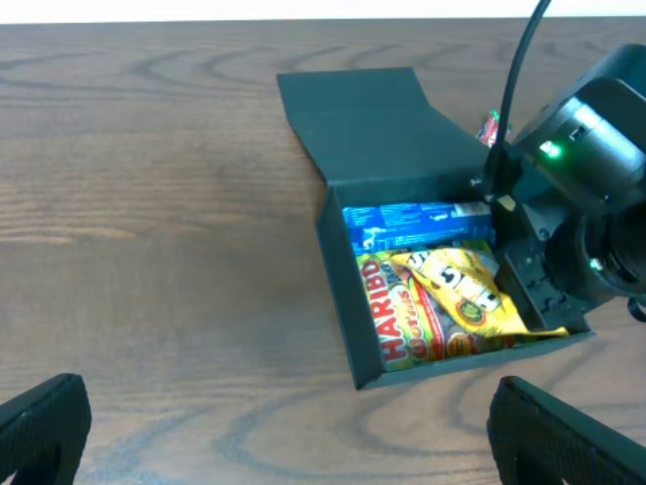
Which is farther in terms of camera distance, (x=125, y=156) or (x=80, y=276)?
(x=125, y=156)

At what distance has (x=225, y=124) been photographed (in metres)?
0.53

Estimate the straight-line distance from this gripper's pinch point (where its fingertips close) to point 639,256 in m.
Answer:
0.23

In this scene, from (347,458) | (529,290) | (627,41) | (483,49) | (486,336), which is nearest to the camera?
(529,290)

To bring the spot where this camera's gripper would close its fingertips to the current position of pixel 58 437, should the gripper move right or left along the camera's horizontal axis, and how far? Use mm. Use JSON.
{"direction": "left", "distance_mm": 42}

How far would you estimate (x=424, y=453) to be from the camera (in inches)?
15.53

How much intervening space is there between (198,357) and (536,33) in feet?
2.33

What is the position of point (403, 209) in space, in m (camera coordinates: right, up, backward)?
(0.080, 0.034, -0.455)

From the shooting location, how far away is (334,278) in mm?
438

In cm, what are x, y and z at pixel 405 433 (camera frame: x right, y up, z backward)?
(7.3, -17.1, -39.9)

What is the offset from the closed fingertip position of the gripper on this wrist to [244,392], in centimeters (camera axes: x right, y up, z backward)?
(-6.2, -10.2, -29.5)

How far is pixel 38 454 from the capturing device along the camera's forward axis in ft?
0.24

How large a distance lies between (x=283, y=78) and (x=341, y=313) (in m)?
0.33

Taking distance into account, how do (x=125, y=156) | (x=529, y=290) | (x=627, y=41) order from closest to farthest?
1. (x=529, y=290)
2. (x=125, y=156)
3. (x=627, y=41)

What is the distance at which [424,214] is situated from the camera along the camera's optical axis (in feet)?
1.50

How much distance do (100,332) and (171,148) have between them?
22.5cm

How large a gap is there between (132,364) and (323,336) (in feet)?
0.59

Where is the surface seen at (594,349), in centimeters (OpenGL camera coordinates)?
(27.9, -11.1, -47.3)

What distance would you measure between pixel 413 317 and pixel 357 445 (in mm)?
124

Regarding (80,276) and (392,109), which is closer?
(80,276)

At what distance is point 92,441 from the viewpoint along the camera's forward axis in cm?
34.9

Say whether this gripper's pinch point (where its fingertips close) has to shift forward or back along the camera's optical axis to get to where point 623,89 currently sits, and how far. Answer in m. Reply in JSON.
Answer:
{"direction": "forward", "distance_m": 0.110}

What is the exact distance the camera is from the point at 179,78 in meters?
0.55

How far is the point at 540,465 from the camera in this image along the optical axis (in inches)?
3.24

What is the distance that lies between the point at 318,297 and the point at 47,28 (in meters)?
0.52

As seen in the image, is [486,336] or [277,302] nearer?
[486,336]

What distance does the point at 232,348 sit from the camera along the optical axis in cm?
40.6
